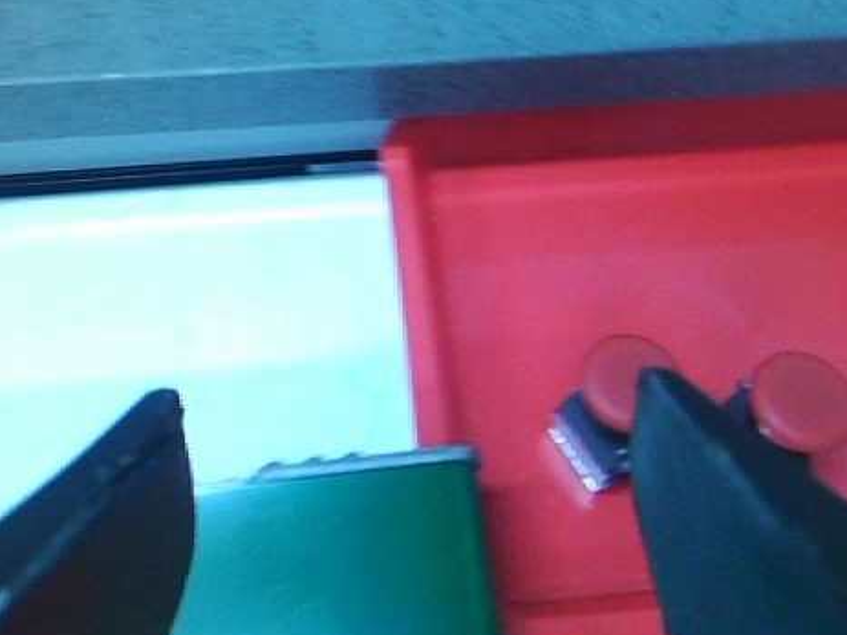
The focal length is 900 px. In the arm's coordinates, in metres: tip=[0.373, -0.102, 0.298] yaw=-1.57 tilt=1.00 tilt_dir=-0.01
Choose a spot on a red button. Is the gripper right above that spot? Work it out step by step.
Red button: at (804, 401)
Spot straight below the gripper: below the image
Error right in the image ≈ 0.142 m
Error up in the image ≈ 0.094 m
Image right, in the arm's axes = (cos(yaw), sin(yaw)) = (cos(-1.57), sin(-1.57)) = (0.001, -1.000)
Image up, in the arm's axes = (-sin(yaw), cos(yaw)) = (1.000, 0.001)
Move = error right · image right + error up · image up = 0.142 · (0.001, -1.000) + 0.094 · (1.000, 0.001) = (0.094, -0.142) m
Goal = tip + move = (0.373, -0.102) + (0.094, -0.142) = (0.467, -0.244) m
Length of the move = √(0.094² + (-0.142)²) = 0.170 m
Lined up (within 0.02 m)? 0.170 ≥ 0.02, so no
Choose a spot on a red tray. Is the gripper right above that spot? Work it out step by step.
Red tray: at (730, 231)
Spot straight below the gripper: below the image
Error right in the image ≈ 0.163 m
Error up in the image ≈ 0.216 m
Image right, in the arm's axes = (cos(yaw), sin(yaw)) = (cos(-1.57), sin(-1.57)) = (0.001, -1.000)
Image up, in the arm's axes = (-sin(yaw), cos(yaw)) = (1.000, 0.001)
Move = error right · image right + error up · image up = 0.163 · (0.001, -1.000) + 0.216 · (1.000, 0.001) = (0.216, -0.163) m
Goal = tip + move = (0.373, -0.102) + (0.216, -0.163) = (0.589, -0.265) m
Length of the move = √(0.216² + (-0.163)²) = 0.271 m
Lined up (within 0.02 m)? 0.271 ≥ 0.02, so no
